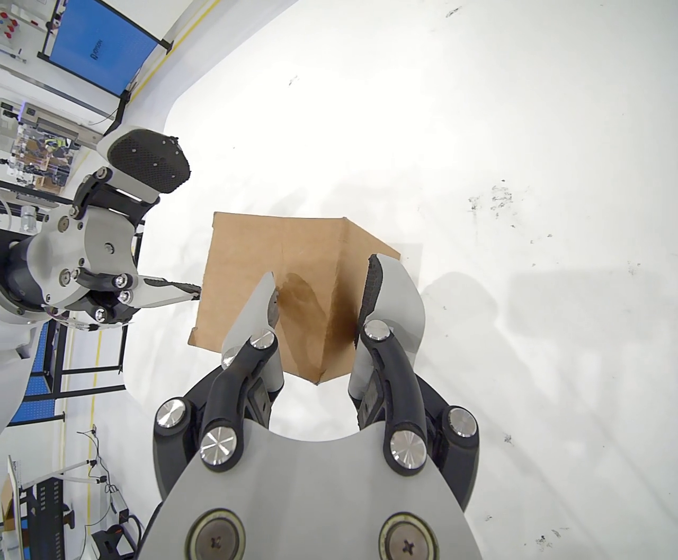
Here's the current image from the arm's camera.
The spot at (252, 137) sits 316mm from the camera.
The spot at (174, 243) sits 405mm from the camera.
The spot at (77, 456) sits 2551mm from the camera.
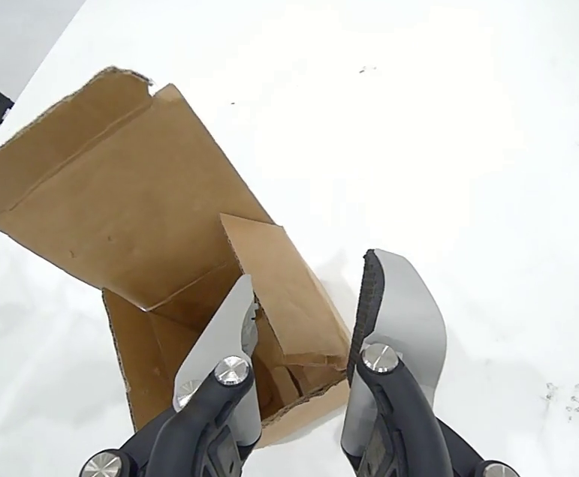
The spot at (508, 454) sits 169mm from the camera.
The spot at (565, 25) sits 250mm from the camera.
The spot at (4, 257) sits 346mm from the camera.
